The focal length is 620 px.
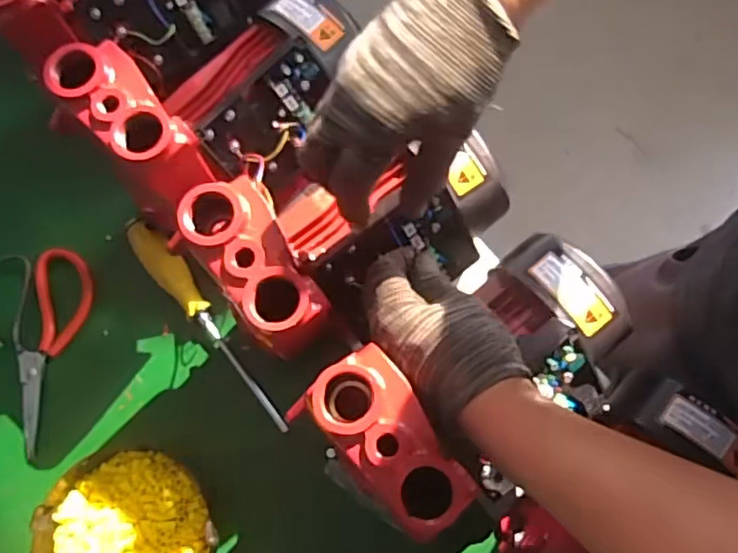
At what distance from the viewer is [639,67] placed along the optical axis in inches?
57.59

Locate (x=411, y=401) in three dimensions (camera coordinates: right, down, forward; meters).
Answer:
(0.026, 0.077, 0.380)

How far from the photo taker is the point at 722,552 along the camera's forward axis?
262 mm

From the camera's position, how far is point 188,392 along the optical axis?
577 millimetres

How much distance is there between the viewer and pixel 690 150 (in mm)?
1415

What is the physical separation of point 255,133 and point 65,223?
0.770 feet

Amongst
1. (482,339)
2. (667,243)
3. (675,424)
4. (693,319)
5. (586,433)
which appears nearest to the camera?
(586,433)

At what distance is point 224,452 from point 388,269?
0.865ft

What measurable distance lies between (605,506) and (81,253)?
1.715ft

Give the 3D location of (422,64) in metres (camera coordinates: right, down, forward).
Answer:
(0.029, -0.113, 0.333)

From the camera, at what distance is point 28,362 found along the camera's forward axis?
57.8cm

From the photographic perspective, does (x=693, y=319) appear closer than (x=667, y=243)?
Yes

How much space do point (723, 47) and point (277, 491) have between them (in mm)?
1472

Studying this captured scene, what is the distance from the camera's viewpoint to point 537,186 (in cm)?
140.7

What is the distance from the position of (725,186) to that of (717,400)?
3.659 ft

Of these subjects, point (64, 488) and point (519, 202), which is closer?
point (64, 488)

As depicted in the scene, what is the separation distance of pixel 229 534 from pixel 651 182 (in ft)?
4.02

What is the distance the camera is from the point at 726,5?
1.47 metres

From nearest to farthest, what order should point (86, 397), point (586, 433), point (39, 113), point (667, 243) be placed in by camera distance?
point (586, 433) → point (86, 397) → point (39, 113) → point (667, 243)

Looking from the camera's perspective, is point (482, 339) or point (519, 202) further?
point (519, 202)

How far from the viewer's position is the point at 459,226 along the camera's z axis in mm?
495

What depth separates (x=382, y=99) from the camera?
1.096 ft

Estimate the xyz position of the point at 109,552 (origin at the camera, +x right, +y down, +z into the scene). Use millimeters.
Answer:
(-213, 227, 504)
